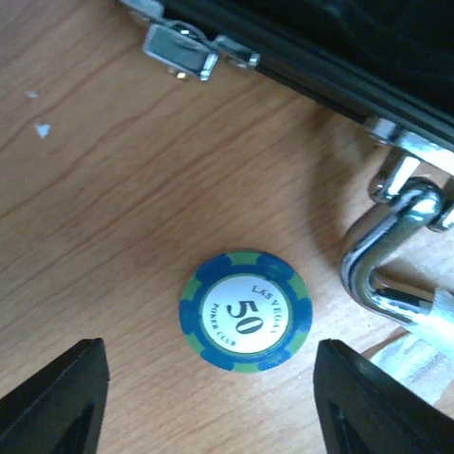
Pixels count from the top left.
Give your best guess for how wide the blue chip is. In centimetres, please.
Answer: approx. 3.9 centimetres
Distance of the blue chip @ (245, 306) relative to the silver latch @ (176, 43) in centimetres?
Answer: approx. 7.3 centimetres
